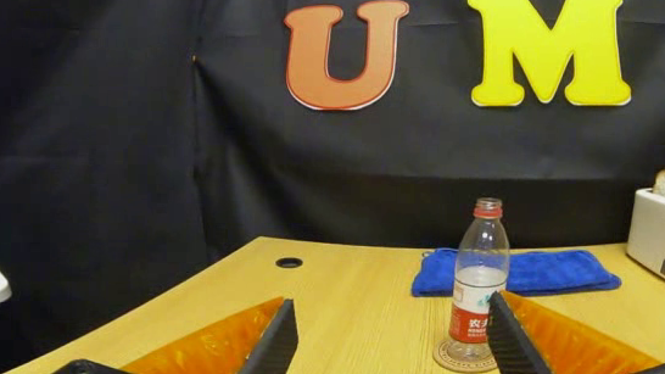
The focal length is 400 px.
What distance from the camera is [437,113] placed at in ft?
2.434

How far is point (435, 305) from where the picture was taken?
0.539 metres

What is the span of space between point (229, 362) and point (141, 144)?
824 mm

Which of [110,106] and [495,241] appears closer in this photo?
[495,241]

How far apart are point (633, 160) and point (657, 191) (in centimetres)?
9.4

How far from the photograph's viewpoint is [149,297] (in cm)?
83.2

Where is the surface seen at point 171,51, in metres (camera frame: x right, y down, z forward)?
(-0.409, -0.356, 0.846)

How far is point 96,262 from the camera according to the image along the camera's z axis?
0.743 meters

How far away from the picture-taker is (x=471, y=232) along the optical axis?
37.6 centimetres

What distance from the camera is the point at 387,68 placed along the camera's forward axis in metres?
0.779

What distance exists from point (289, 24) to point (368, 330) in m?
0.770

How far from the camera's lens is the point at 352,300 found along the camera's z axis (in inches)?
22.58

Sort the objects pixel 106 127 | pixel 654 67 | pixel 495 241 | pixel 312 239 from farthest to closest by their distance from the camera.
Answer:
pixel 312 239, pixel 106 127, pixel 654 67, pixel 495 241

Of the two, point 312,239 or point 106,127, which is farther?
point 312,239

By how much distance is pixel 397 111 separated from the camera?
0.774 metres

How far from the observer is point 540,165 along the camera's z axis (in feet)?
2.215

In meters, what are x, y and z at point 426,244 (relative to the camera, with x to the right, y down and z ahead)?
(0.196, 0.141, 0.801)

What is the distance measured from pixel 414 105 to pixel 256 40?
1.421 ft

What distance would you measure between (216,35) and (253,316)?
93.8 cm

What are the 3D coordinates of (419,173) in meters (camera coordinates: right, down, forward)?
(0.173, -0.029, 0.762)

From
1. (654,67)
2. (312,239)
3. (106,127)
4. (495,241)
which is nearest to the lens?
(495,241)

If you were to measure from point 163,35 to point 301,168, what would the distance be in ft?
1.650
